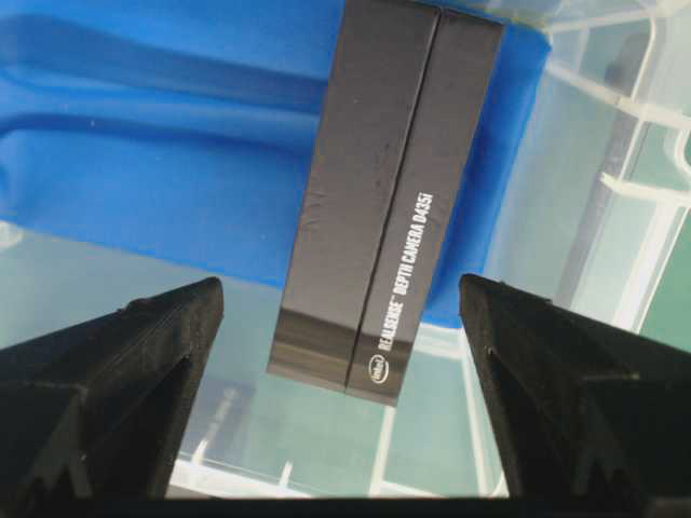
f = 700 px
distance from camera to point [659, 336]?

roughly 36.7 centimetres

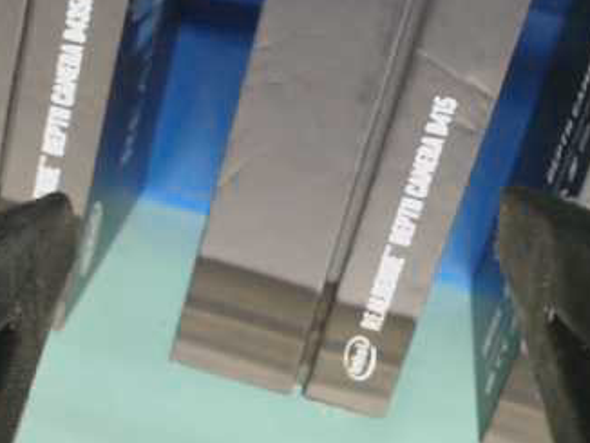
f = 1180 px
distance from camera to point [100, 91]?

roughly 26.2 centimetres

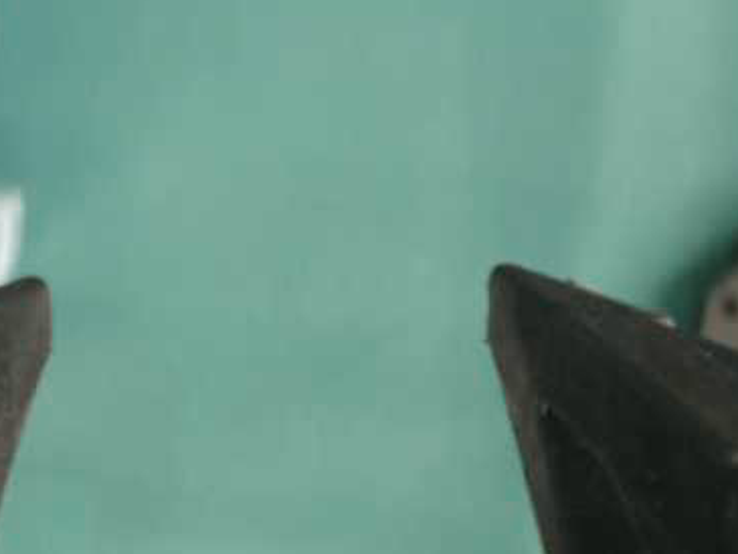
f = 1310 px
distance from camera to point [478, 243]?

roughly 38.8 centimetres

